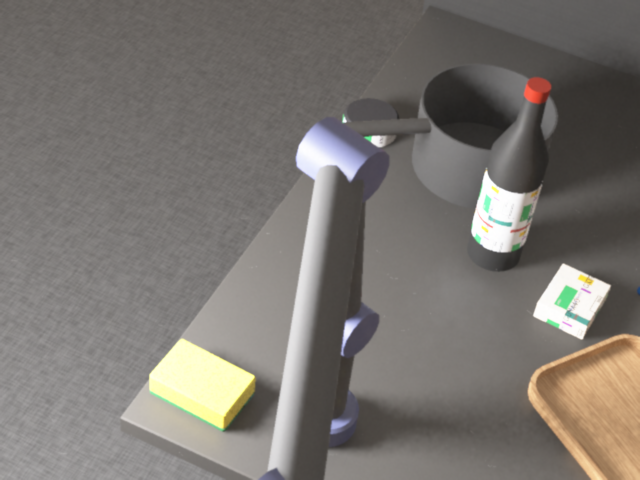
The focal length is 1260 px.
1. Depth comparison between the pot @ [467, 118] and the sponge @ [202, 385]: which is farther? Use a full sentence.
Depth comparison of the pot @ [467, 118] and the sponge @ [202, 385]: the farther is the pot.
2. Please report the distance between the lens and the box @ [572, 301]. Use a full sentence.
The box @ [572, 301] is at a depth of 1.69 m.
3. i need the depth for the bottle @ [511, 185]
Use a full sentence.
As far as I can tell, the bottle @ [511, 185] is 1.64 m from the camera.
4. What distance separates point [566, 25] from the camera? Use a full sentence.
Seen from the camera, point [566, 25] lies at a depth of 2.10 m.
